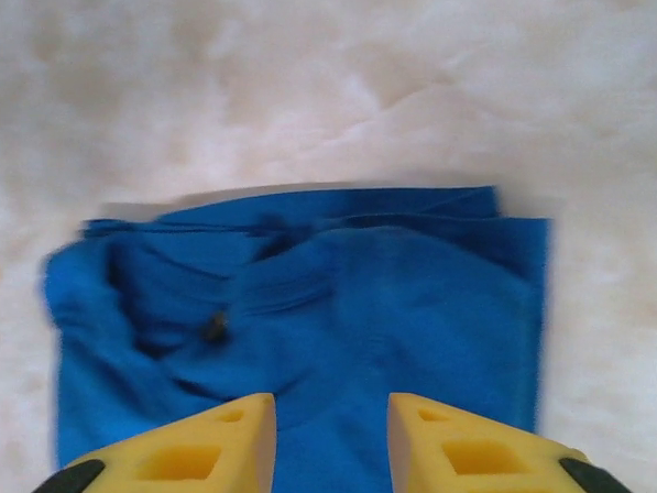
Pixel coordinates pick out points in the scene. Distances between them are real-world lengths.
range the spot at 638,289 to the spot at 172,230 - 213mm
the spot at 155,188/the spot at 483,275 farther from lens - the spot at 155,188
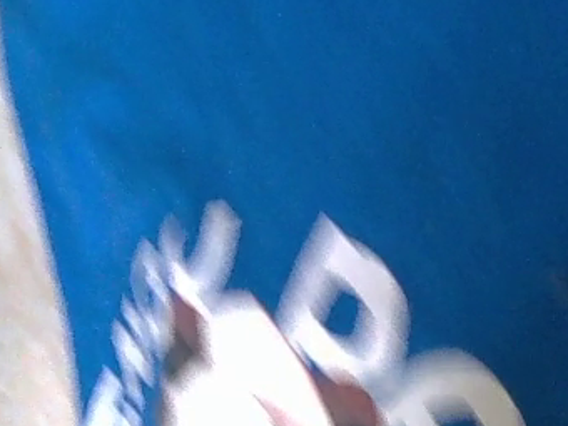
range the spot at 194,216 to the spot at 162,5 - 52mm
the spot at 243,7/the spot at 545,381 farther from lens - the spot at 243,7
